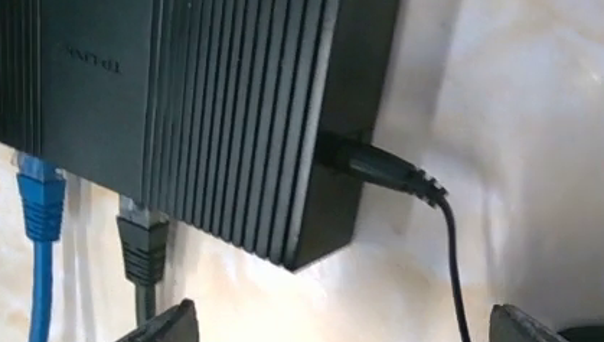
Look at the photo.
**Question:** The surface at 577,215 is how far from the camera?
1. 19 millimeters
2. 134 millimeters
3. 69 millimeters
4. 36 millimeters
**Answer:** 2.

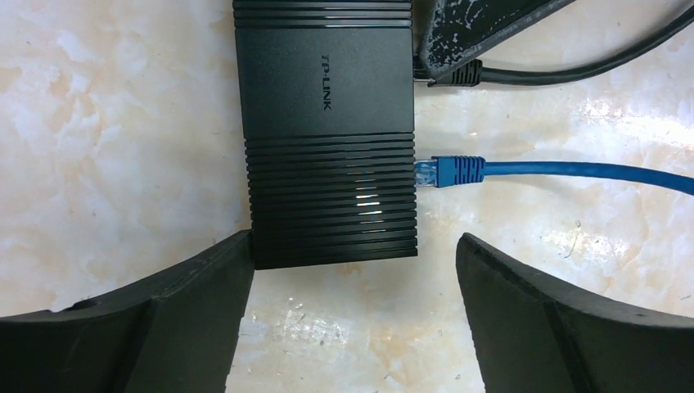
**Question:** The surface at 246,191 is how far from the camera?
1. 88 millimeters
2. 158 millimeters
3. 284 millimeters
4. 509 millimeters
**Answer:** 2.

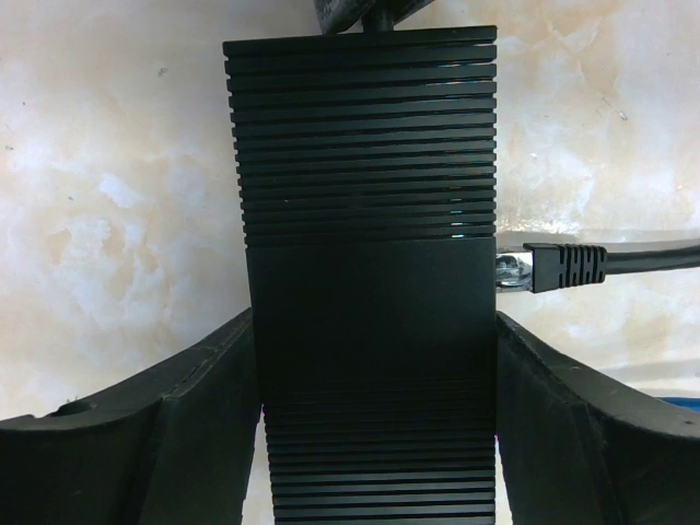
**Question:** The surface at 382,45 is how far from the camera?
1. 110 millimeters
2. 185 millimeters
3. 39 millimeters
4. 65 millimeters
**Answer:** 1.

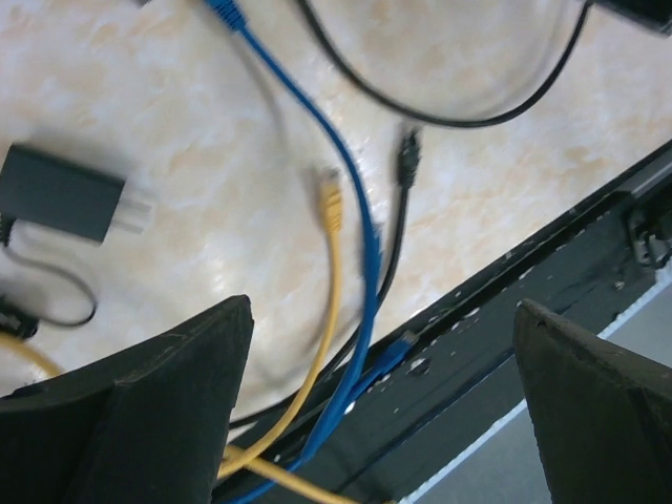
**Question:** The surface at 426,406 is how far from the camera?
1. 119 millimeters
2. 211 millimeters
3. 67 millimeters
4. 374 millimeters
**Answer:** 4.

